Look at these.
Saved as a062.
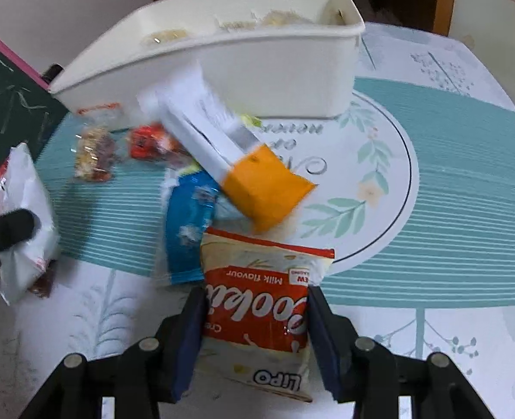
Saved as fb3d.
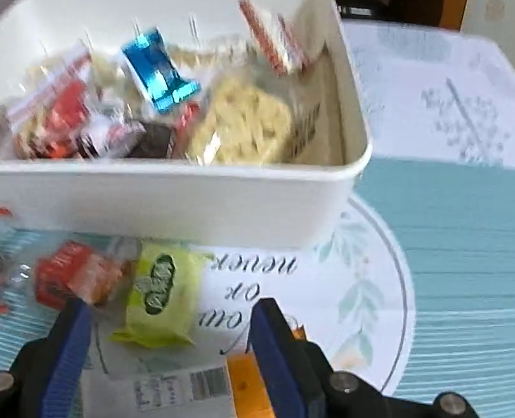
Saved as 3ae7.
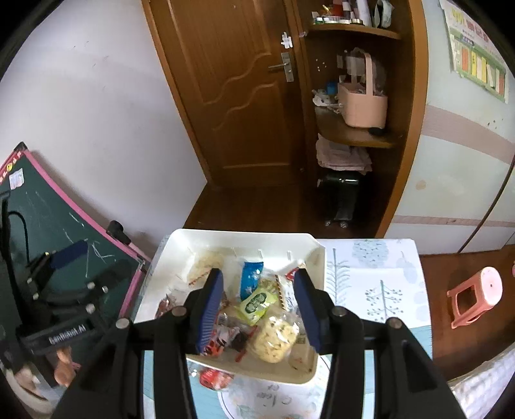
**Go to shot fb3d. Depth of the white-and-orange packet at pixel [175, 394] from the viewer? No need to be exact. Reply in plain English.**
In camera coordinates, the white-and-orange packet at pixel [175, 394] has a depth of 18 cm.

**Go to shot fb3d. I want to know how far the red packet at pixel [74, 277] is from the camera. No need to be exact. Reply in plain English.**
From the look of it, the red packet at pixel [74, 277] is 20 cm from the camera.

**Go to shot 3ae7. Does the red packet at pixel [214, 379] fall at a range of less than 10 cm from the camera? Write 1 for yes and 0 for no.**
0

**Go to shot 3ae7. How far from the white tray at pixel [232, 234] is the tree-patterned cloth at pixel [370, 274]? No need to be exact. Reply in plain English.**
The Euclidean distance from the tree-patterned cloth at pixel [370, 274] to the white tray at pixel [232, 234] measures 29 cm.

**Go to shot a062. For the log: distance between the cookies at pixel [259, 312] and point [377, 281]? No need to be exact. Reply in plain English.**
Straight-line distance, the cookies at pixel [259, 312] to point [377, 281]: 8 cm.

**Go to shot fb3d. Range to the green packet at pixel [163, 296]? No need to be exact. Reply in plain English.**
The camera sees the green packet at pixel [163, 296] at a depth of 21 cm.

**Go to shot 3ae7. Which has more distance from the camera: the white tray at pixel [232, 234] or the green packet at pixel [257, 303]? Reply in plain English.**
Looking at the green packet at pixel [257, 303] and the white tray at pixel [232, 234], the one further back is the white tray.

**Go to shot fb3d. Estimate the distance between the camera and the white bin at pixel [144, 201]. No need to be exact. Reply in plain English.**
From where the picture was taken, the white bin at pixel [144, 201] is about 20 cm away.

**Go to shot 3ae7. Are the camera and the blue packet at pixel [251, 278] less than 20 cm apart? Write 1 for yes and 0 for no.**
0

